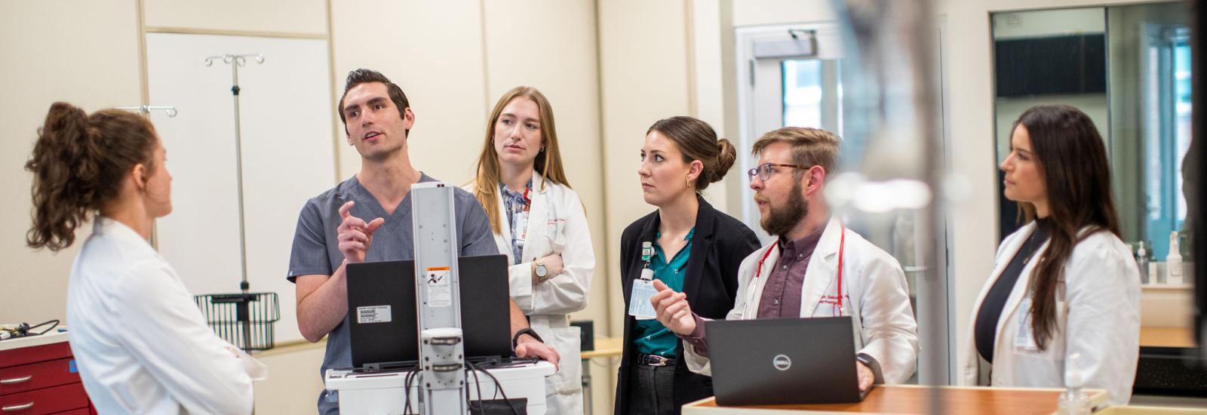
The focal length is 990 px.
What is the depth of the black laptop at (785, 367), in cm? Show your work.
Edge pixels: (708, 364), (858, 360)
Physical size ≈ 28.9 cm
Size in pixels = √((858 − 708)² + (364 − 360)²) = 150 px
Depth = focal length × physical size ÷ size in pixels = 990 × 28.9 ÷ 150 = 190.7 cm
